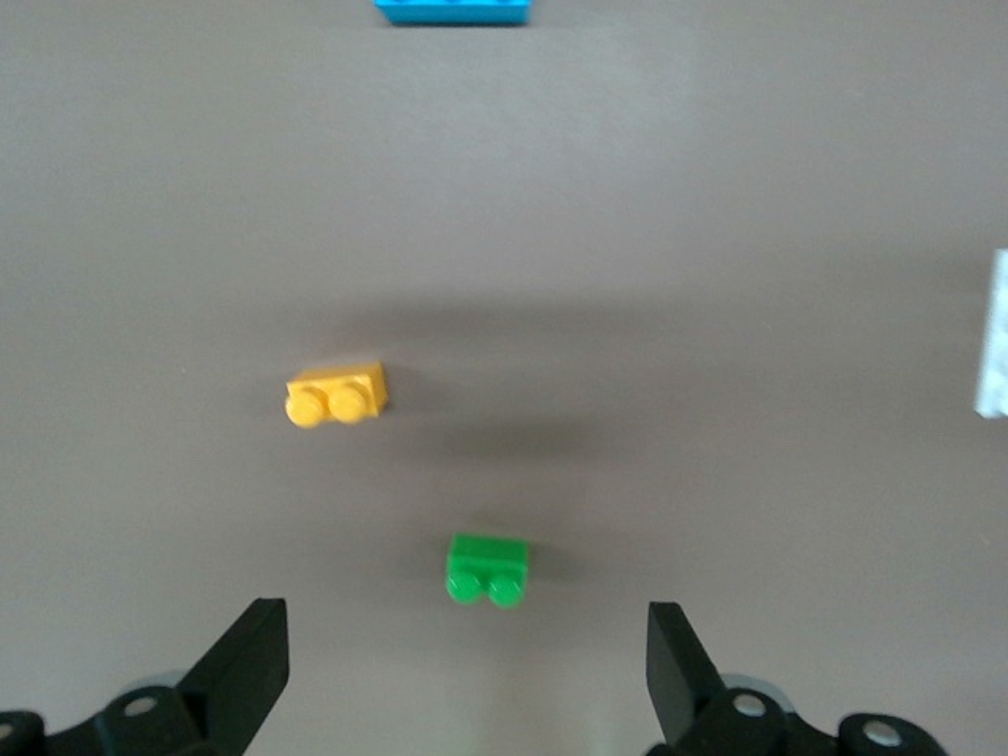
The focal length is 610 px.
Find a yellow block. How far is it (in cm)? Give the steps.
Position in the image: (348, 394)
Opposite edges: (286, 401), (386, 390)
Apparent span = sqrt((386 - 286)^2 + (401 - 390)^2) = 101 px
Actual span: about 7.2 cm
Distance from the camera = focal length * actual span / apparent span = 610 * 7.2 / 101 = 43.5 cm
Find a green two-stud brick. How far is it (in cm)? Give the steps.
Position in the image: (484, 566)
Opposite edges: (446, 566), (526, 576)
Apparent span = sqrt((526 - 446)^2 + (576 - 566)^2) = 81 px
Actual span: about 6.4 cm
Distance from the camera = focal length * actual span / apparent span = 610 * 6.4 / 81 = 48.2 cm
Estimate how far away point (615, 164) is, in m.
0.430
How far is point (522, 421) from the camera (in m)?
0.489
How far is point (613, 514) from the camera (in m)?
0.513
